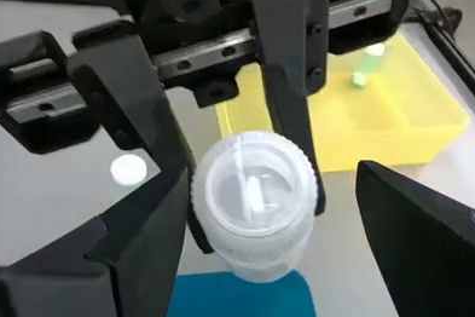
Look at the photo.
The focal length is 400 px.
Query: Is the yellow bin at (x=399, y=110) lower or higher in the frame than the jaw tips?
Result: Higher.
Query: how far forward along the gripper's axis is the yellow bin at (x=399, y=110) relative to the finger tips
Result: Approx. 35.8 cm.
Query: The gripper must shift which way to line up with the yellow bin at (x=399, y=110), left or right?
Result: Right.
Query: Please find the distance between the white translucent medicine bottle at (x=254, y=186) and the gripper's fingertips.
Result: Approx. 1.4 cm.
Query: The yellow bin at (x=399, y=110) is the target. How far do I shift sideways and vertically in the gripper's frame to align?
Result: Right 18.0 cm, then down 10.7 cm.
